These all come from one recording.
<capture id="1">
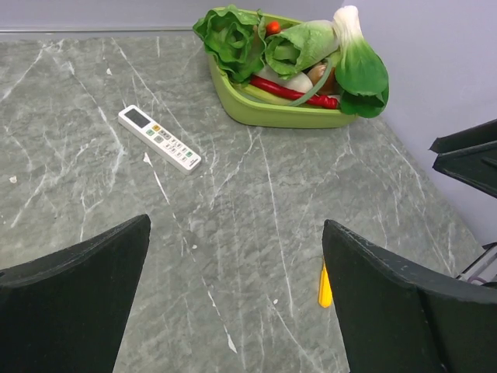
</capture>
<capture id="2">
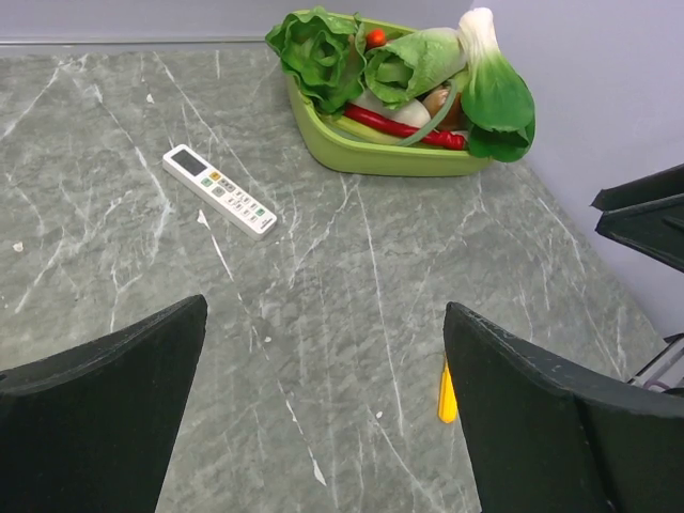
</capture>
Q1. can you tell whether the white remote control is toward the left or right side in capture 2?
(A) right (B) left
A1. B

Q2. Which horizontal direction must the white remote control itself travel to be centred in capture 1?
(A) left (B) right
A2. B

